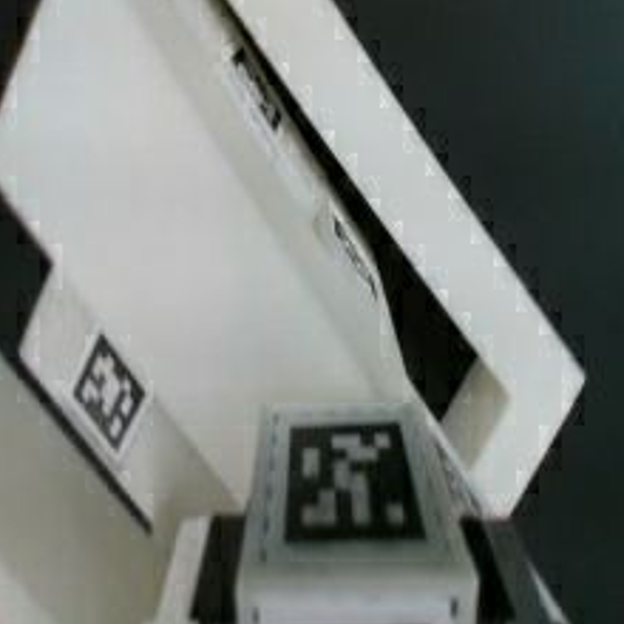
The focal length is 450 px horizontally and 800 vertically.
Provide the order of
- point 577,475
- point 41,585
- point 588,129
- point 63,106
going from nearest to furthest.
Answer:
point 63,106 < point 41,585 < point 588,129 < point 577,475

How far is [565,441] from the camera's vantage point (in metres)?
0.197

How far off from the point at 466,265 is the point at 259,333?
9.1 cm

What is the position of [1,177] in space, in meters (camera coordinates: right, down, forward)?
(-0.058, -0.014, 0.084)

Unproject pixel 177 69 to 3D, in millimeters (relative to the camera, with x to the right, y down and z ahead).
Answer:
(-24, -25, 82)

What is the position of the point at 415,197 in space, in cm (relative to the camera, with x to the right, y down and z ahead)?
(3.5, -2.2, 15.0)

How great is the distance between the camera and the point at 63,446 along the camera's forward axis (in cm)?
12.9

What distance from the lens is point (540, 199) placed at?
0.177 meters

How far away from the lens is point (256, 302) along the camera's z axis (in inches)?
3.48

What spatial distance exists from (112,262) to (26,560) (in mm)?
52

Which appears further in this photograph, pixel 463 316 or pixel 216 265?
pixel 463 316

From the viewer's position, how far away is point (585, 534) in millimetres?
206

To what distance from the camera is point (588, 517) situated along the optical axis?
0.671ft

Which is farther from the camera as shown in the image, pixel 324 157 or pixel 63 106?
pixel 324 157

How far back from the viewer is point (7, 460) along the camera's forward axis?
11.5 cm

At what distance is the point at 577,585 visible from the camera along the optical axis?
0.211 meters

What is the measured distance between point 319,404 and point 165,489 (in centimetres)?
11.3

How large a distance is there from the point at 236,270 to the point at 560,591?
19.8 cm

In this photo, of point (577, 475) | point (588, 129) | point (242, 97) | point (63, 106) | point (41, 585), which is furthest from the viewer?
point (577, 475)

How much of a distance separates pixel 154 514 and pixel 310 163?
10.2cm

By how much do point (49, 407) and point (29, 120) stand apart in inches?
4.64

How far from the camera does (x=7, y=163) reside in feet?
0.272

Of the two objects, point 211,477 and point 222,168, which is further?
point 211,477
